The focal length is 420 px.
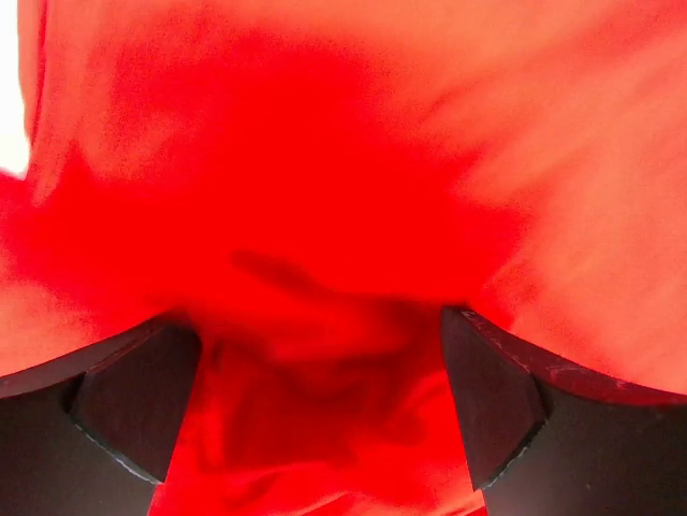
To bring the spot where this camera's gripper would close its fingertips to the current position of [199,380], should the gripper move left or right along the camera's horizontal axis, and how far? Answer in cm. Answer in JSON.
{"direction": "left", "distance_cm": 4.1}

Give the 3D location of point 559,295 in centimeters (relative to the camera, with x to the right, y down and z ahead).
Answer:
(8.0, 1.2, 14.9)

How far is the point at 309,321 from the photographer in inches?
5.38

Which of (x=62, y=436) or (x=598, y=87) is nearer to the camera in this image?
(x=62, y=436)

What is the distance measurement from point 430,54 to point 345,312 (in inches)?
3.15

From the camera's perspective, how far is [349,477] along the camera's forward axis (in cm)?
15.4

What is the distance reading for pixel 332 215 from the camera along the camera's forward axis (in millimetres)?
130

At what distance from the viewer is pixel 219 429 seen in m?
0.15

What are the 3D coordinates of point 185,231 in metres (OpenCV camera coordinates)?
(-0.046, -0.009, 0.128)

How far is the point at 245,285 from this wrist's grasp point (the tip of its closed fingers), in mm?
30

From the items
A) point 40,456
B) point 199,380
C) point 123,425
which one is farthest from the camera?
point 199,380

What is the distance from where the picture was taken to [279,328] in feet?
0.45

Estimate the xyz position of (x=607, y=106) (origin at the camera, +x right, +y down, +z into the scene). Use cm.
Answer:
(8.0, -4.6, 12.3)

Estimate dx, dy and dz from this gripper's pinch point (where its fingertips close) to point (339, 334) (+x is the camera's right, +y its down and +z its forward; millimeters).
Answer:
(7, 8, -8)

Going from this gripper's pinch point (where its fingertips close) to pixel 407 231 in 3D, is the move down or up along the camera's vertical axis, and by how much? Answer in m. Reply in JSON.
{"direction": "up", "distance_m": 0.026}

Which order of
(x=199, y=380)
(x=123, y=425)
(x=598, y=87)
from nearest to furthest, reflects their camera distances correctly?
(x=123, y=425)
(x=598, y=87)
(x=199, y=380)

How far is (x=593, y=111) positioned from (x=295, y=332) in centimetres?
11.3

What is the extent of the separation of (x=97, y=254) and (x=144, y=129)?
4.2 cm

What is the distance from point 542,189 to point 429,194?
0.04 m

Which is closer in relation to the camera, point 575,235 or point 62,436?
point 62,436

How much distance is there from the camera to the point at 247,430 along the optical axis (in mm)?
147

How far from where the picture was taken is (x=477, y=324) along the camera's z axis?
0.12 meters

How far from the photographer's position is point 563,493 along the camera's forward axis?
0.07 meters

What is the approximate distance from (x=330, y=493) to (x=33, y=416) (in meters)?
0.11

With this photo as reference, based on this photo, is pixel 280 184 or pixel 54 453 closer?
pixel 54 453

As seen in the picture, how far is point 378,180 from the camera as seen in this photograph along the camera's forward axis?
0.417ft

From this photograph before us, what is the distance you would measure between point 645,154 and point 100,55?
0.526ft
